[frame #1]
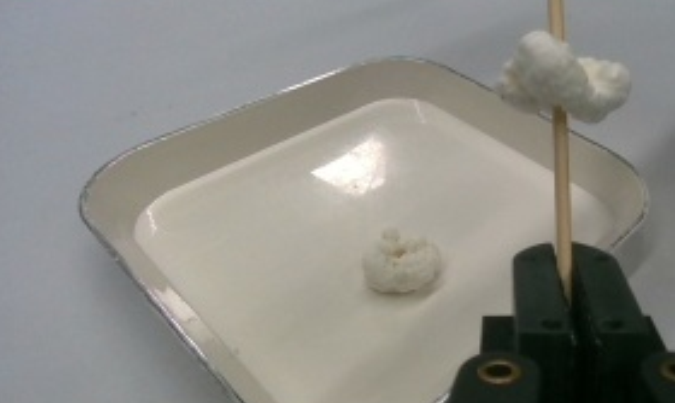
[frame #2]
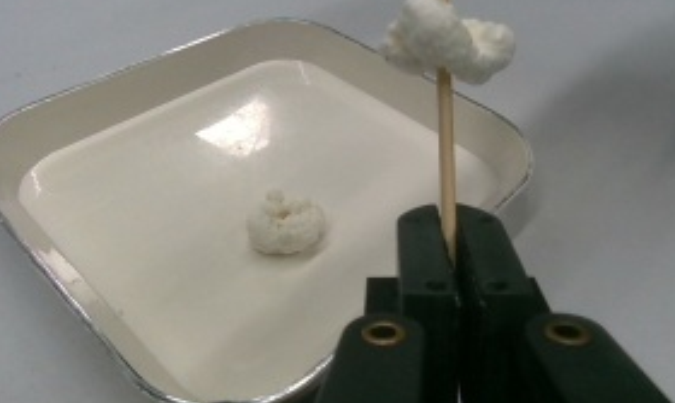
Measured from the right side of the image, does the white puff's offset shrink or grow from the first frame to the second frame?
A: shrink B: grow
B: grow
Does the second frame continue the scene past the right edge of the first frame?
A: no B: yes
B: yes
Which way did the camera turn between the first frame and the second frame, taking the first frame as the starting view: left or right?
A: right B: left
A: right
